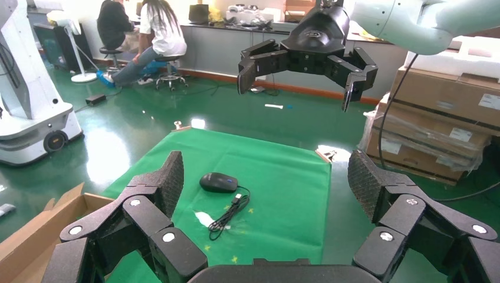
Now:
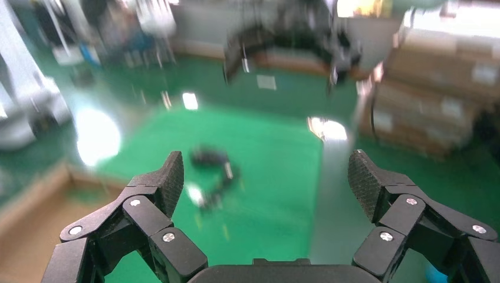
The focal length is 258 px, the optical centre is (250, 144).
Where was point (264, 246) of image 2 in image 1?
hidden
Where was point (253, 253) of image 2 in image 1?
hidden
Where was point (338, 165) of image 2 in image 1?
[346, 187]
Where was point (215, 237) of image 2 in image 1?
[223, 258]
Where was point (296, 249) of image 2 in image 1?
hidden
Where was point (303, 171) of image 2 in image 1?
[311, 193]
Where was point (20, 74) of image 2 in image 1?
[38, 95]
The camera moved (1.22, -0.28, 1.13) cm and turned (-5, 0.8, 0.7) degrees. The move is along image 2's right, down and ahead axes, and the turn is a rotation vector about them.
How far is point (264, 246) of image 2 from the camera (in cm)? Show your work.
Same point in image 1: hidden, so can't triangulate
Depth ≈ 49.0 cm
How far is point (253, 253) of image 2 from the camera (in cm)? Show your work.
Same point in image 1: hidden, so can't triangulate
Depth ≈ 48.0 cm
